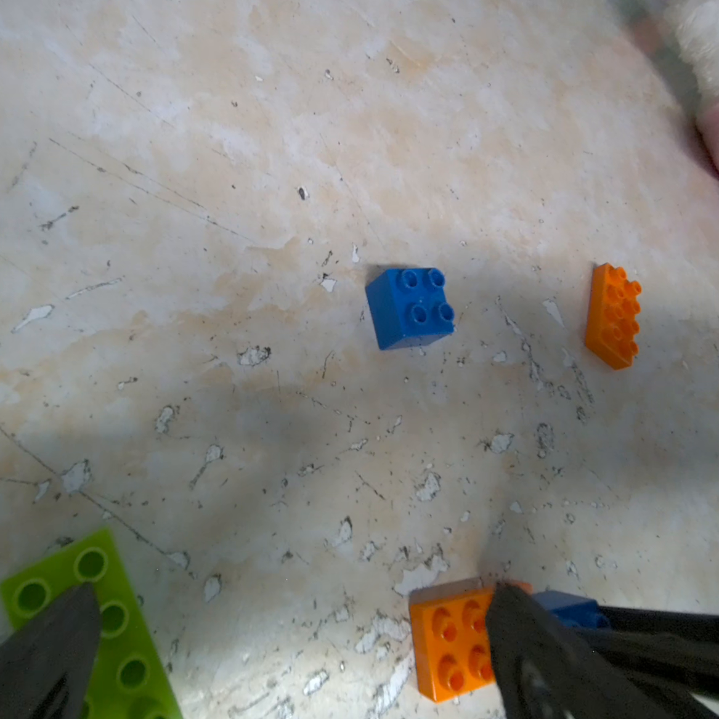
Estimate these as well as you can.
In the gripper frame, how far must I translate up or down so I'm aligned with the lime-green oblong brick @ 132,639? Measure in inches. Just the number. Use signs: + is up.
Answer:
-1.5
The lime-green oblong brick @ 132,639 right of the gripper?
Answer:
no
